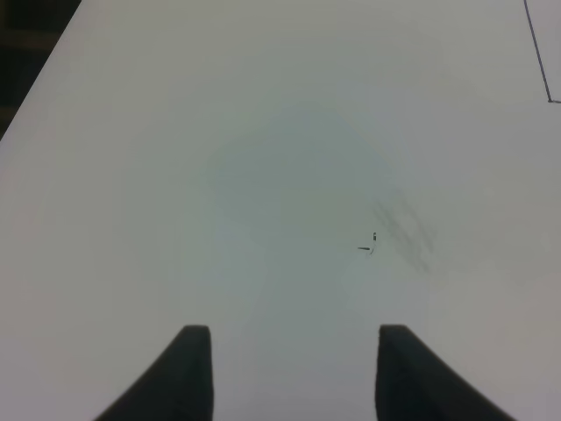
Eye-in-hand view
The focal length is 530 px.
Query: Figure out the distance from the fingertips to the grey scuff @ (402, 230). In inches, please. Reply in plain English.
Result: approx 11.9 inches
